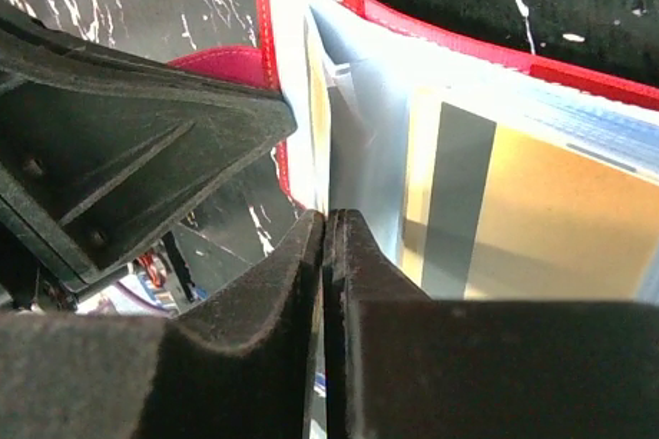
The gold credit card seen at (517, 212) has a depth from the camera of 5 in.
